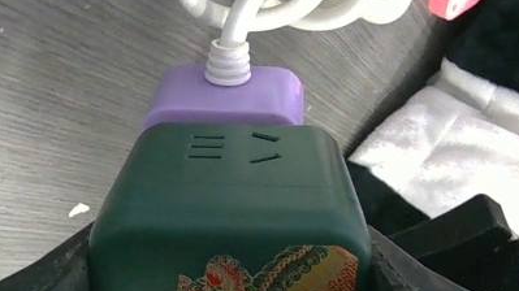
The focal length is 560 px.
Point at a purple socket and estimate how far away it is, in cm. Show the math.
Pixel: (266, 101)
Edge pixels: (153, 96), (301, 93)
Size in the image = √((301 − 153)² + (96 − 93)²) = 148 px
Physical size ≈ 4.7 cm
Distance from the camera = focal length × physical size / size in the image = 560 × 4.7 / 148 = 17.8 cm
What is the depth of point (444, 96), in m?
0.443
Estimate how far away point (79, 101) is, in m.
0.225
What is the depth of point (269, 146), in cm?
13.9
